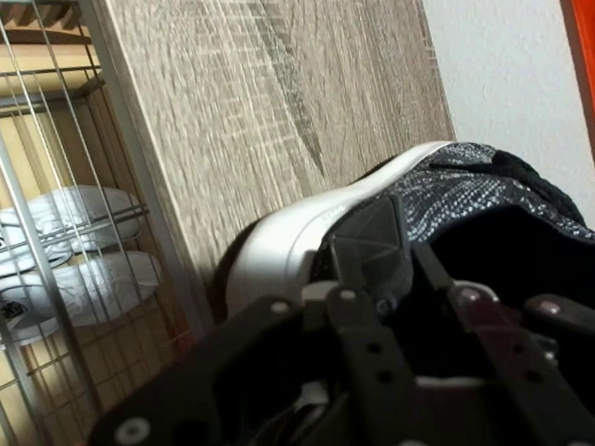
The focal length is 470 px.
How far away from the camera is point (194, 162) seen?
22.2 cm

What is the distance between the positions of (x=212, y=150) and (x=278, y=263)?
0.261 ft

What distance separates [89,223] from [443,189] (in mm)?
660

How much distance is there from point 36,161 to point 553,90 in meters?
0.819

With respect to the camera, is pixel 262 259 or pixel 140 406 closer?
pixel 140 406

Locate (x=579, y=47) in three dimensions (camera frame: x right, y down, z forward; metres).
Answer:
(0.409, -0.255, 0.694)

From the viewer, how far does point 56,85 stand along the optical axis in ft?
2.596

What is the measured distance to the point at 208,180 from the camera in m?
0.227

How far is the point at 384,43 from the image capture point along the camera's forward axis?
0.357 meters

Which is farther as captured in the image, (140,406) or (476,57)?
(476,57)

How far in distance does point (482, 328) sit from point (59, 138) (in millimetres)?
836

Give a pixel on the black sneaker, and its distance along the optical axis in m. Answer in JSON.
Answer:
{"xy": [452, 187], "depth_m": 0.177}

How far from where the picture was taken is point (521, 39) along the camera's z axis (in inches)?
28.35

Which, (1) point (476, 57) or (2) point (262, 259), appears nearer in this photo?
(2) point (262, 259)

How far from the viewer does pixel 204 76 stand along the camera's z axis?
231 mm

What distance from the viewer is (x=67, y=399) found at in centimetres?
77.1

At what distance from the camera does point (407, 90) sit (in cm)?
38.0

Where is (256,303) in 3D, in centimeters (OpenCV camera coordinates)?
(-1.1, 2.1, 12.1)
